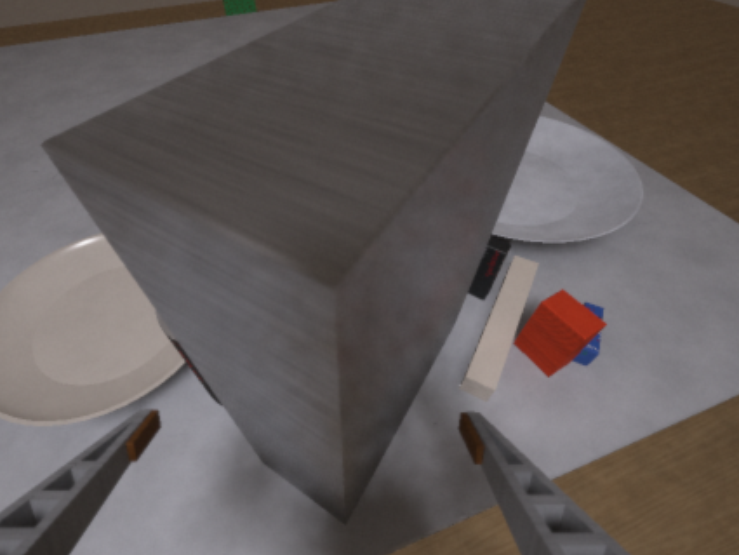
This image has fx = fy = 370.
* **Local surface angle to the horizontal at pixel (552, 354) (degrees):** 90
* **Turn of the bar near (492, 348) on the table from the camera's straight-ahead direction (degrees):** 24
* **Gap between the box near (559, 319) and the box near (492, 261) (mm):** 49
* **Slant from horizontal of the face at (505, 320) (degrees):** 0
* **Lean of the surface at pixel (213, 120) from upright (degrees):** 90
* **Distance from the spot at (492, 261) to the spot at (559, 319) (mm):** 74
